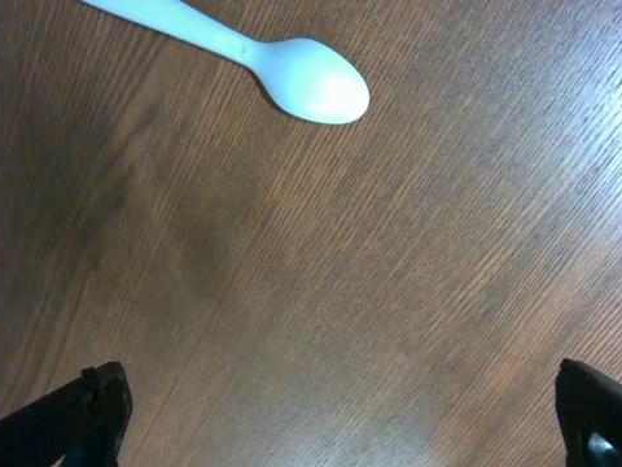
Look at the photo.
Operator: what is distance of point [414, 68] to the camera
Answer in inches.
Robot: 7.5 in
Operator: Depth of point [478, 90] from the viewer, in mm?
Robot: 188 mm
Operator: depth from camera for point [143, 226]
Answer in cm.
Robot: 23.6 cm
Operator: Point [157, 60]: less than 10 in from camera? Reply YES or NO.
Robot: YES
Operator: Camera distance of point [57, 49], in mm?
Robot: 215 mm
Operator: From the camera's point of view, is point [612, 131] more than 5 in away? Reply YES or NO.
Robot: YES
